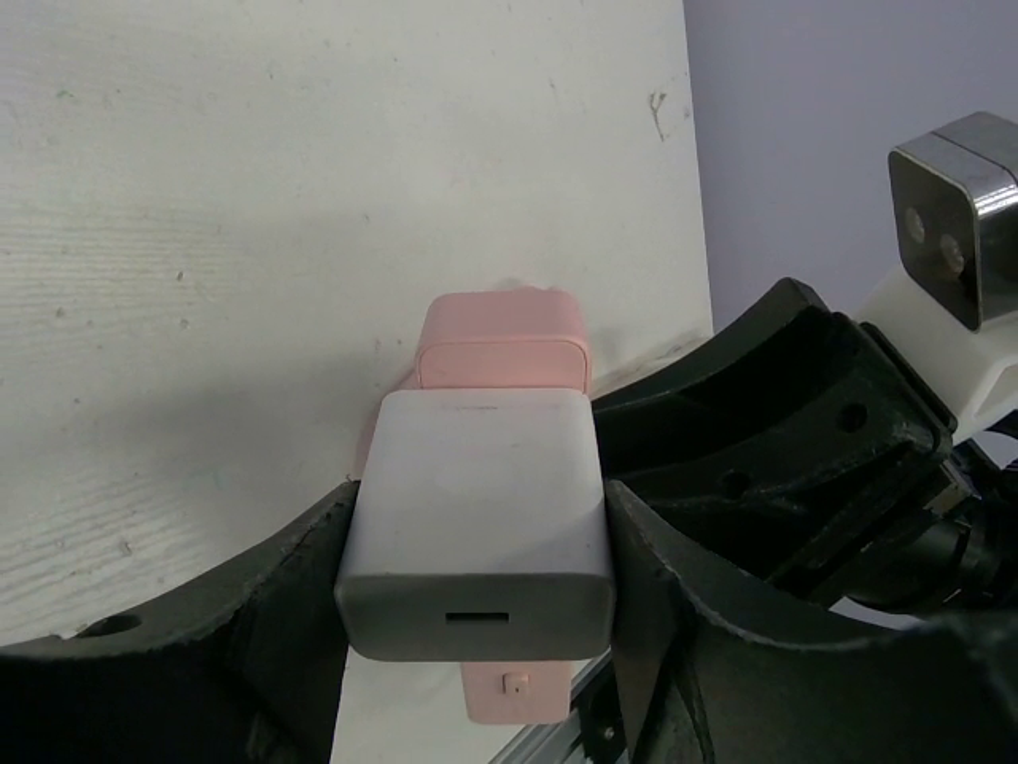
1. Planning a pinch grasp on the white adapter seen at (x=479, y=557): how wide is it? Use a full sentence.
From the image, the width of the white adapter seen at (x=479, y=557) is estimated at 0.049 m.
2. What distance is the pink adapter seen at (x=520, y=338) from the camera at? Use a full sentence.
The range from the camera to the pink adapter seen at (x=520, y=338) is 0.149 m.
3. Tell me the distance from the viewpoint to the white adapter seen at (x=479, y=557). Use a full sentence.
Along the camera's viewing axis, the white adapter seen at (x=479, y=557) is 0.114 m out.
